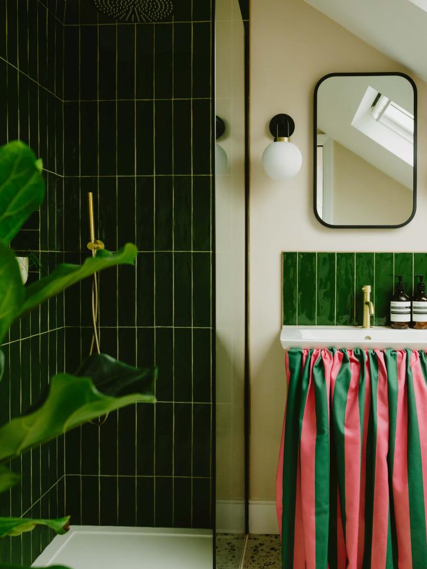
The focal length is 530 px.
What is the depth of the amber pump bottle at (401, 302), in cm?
229.1
